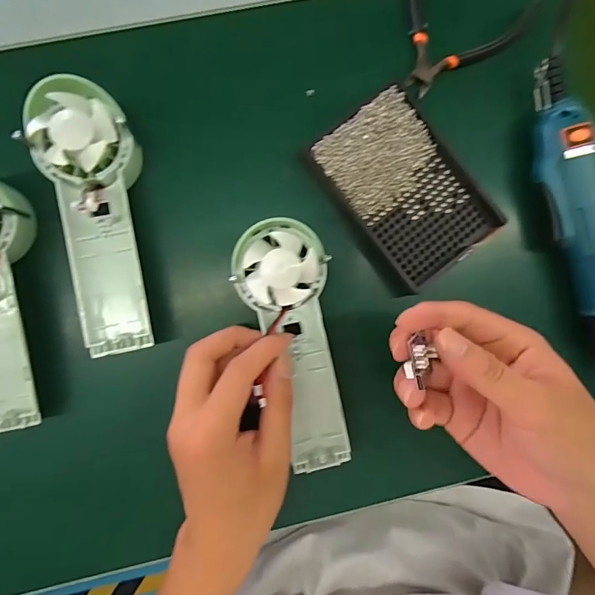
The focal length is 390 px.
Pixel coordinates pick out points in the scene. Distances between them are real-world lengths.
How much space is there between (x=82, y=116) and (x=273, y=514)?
0.279 m

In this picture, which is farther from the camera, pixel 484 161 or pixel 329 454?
pixel 484 161

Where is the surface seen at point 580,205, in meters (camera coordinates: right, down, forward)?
(0.207, -0.068, 0.285)

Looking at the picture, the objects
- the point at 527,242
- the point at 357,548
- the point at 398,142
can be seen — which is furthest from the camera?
the point at 357,548

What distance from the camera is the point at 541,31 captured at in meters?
0.287

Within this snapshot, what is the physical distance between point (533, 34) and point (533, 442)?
293 millimetres

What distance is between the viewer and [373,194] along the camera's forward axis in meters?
0.284

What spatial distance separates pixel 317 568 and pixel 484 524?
0.172m

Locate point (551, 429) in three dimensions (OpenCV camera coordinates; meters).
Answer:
(0.128, 0.066, 0.200)

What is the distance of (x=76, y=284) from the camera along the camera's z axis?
24.9cm

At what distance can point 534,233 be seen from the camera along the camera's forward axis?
12.34 inches

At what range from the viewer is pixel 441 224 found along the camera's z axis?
0.293m

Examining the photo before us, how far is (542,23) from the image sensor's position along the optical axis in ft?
0.940

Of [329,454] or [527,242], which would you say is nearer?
[329,454]

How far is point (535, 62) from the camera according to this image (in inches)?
11.45

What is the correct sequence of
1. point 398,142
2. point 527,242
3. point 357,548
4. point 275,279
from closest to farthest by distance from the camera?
point 275,279 < point 398,142 < point 527,242 < point 357,548

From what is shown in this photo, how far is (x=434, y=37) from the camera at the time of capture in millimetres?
329

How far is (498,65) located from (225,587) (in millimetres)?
427

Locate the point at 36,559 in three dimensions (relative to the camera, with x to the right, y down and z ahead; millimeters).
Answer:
(-452, 453, 675)

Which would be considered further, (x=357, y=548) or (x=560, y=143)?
(x=357, y=548)

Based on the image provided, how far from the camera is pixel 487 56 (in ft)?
1.005

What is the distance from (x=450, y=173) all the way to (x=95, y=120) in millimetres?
250

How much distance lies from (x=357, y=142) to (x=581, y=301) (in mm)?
212
